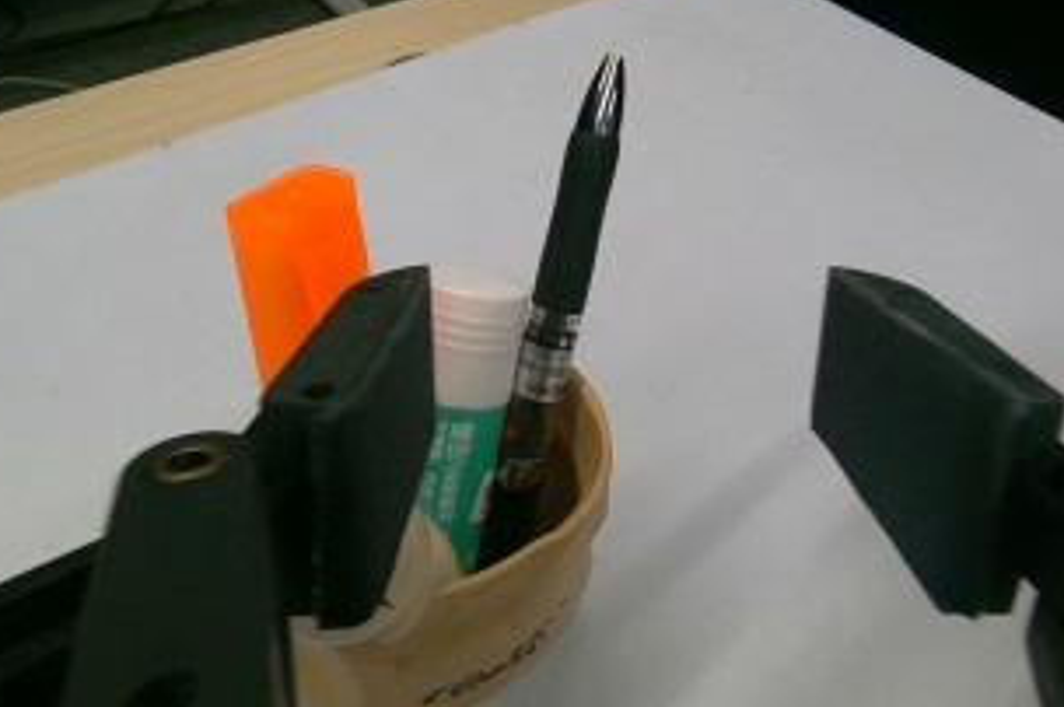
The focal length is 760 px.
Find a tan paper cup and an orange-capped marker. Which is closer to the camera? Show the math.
Tan paper cup: pixel (526, 624), depth ≈ 16.8 cm
Orange-capped marker: pixel (299, 257), depth ≈ 12.8 cm
Compare the depths: 12.8 < 16.8
Closer to the camera: orange-capped marker
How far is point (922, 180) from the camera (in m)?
0.369
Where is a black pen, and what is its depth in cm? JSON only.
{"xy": [558, 309], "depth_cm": 16.2}
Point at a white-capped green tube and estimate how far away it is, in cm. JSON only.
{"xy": [467, 407], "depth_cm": 16.0}
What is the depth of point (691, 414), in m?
0.265
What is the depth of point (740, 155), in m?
0.368
